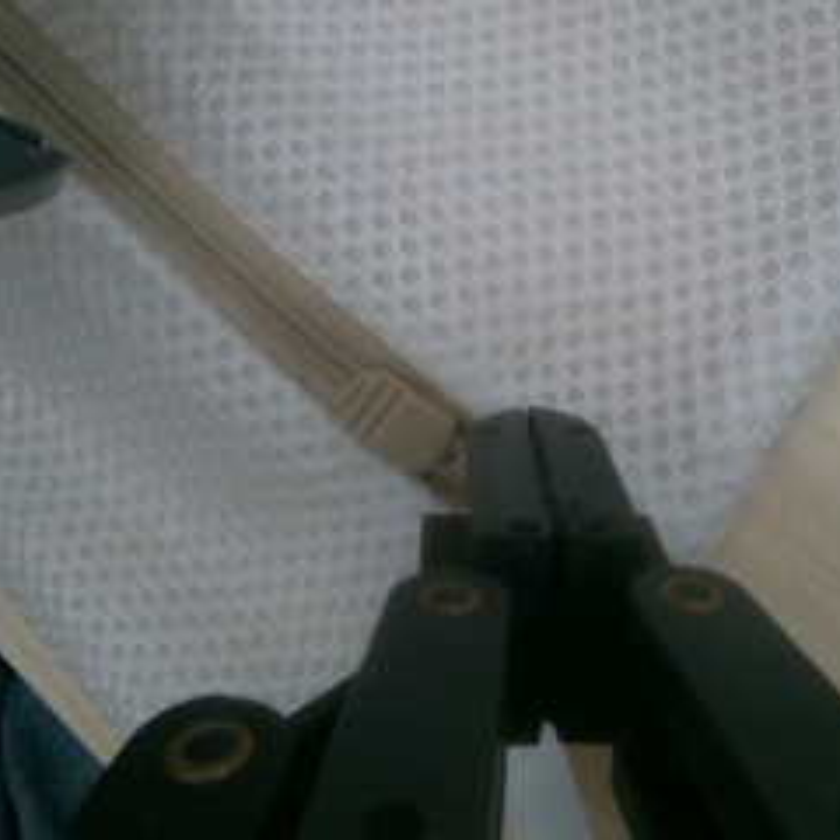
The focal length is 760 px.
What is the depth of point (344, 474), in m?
0.115
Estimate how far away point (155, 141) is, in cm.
12.6
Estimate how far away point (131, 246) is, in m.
0.123
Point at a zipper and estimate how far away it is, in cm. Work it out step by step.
Position in the image: (411, 425)
Opposite edges: (169, 260), (220, 203)
Apparent size = √((220 - 169)² + (260 - 203)²) = 76 px
Physical size ≈ 1.2 cm
Distance from the camera = focal length × physical size / apparent size = 760 × 1.2 / 76 = 12.0 cm
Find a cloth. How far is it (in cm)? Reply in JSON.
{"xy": [603, 194], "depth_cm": 11.4}
